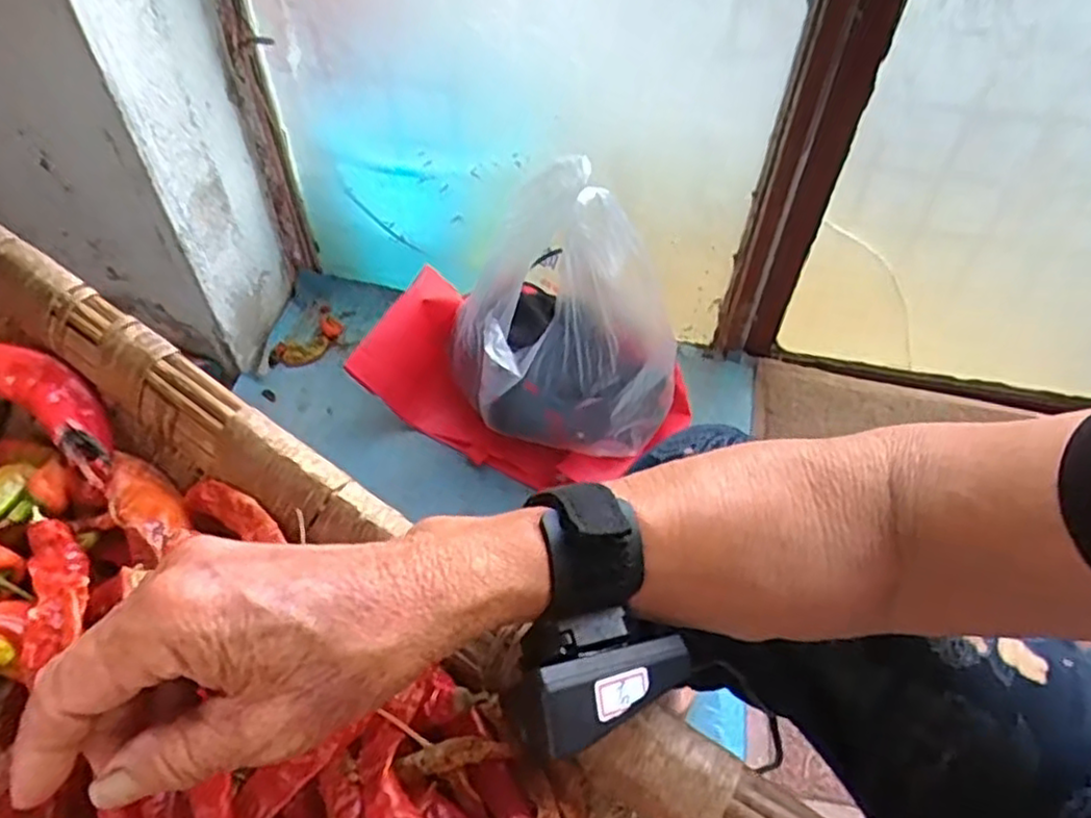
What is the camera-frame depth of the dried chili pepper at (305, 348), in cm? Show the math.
Edge pixels: (270, 366), (339, 318)
Actual span parallel to the image plane ≈ 12.3 cm
Span in pixels = √((339 − 270)² + (366 − 318)²) = 84 px
Focal length ≈ 730 px
Depth = focal length × actual span / span in pixels = 730 × 12.3 / 84 = 106.9 cm
